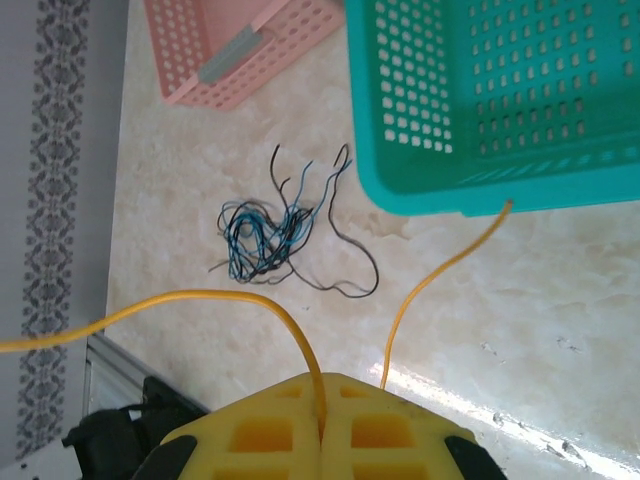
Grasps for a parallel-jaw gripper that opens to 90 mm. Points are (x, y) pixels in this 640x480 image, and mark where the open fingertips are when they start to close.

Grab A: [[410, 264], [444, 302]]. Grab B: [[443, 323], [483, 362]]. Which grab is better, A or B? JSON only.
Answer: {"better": "A", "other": "misses"}

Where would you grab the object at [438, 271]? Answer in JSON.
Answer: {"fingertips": [[411, 274], [437, 298]]}

